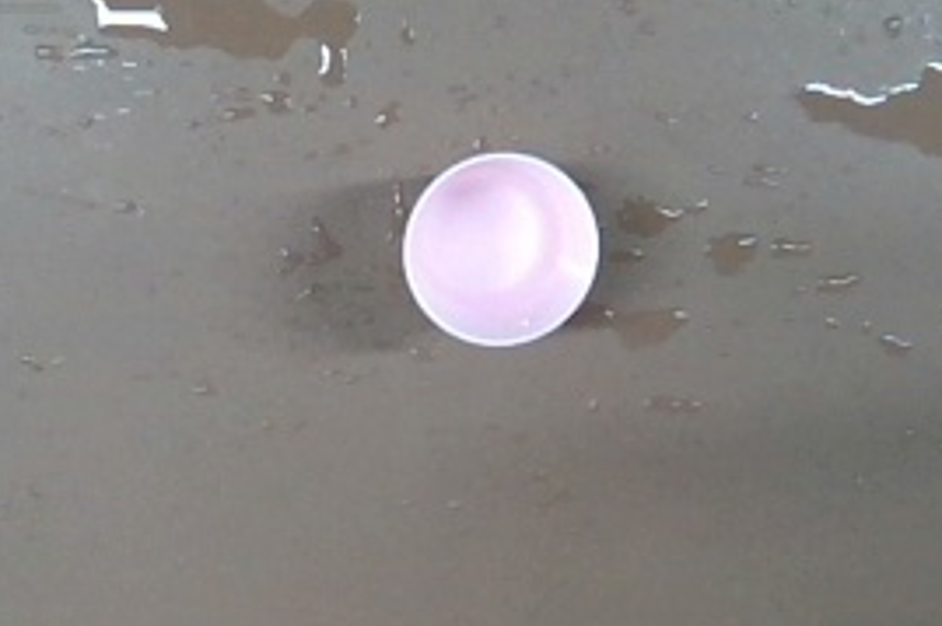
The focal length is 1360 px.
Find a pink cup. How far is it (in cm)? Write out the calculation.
Position in the image: (502, 239)
Opposite edges: (404, 250), (597, 250)
Size in the image = 597 − 404 = 193 px
Physical size ≈ 8.0 cm
Distance from the camera = focal length × physical size ÷ size in the image = 1360 × 8.0 ÷ 193 = 56.4 cm
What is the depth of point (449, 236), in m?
0.588
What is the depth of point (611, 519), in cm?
64.6
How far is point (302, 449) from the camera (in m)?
0.640
